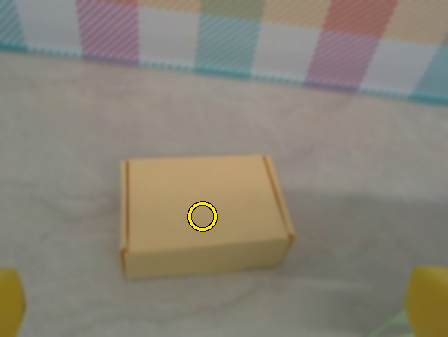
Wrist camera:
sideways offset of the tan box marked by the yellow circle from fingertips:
8 mm left.
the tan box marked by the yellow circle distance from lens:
344 mm.
